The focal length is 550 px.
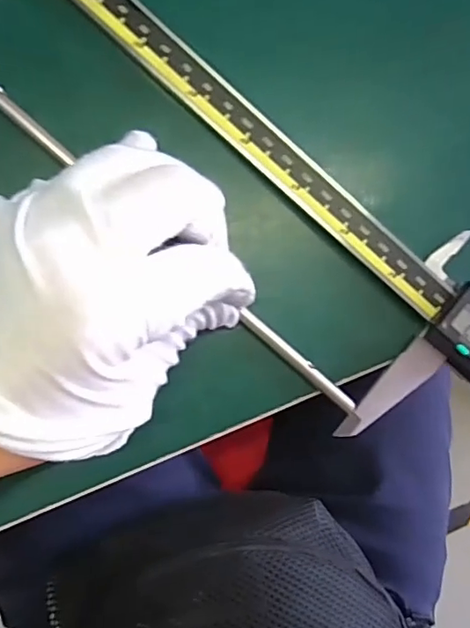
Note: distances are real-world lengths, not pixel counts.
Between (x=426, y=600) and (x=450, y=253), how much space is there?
1.163ft

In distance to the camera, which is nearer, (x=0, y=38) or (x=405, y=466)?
(x=0, y=38)

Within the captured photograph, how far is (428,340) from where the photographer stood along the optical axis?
0.222 meters

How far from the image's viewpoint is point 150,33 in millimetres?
220

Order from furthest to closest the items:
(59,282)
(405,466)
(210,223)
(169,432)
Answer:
1. (405,466)
2. (169,432)
3. (210,223)
4. (59,282)

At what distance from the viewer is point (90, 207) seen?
0.531ft

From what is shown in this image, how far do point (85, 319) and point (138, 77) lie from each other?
0.111 m

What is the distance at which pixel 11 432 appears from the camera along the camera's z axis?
0.163 m

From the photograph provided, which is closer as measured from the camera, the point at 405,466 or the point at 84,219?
the point at 84,219

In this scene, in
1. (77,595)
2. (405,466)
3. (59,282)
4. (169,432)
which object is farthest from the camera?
(405,466)

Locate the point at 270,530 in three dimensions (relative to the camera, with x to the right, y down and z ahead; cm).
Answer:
(2.2, 13.5, 33.1)

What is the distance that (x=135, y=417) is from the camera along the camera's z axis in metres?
0.193

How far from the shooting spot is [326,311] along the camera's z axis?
22.9cm

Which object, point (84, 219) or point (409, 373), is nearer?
point (84, 219)

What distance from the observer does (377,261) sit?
8.74 inches

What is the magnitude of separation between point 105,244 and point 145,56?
0.309 feet

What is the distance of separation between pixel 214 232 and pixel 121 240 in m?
0.042

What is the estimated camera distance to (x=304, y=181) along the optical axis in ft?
0.729

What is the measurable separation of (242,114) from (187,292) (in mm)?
85

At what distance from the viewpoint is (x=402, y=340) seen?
0.740 ft

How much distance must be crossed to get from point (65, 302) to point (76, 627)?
267mm

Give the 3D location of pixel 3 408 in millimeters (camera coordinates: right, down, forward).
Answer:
(-67, 28, 161)

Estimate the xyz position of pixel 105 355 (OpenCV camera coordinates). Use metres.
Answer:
(-0.037, 0.012, 0.157)
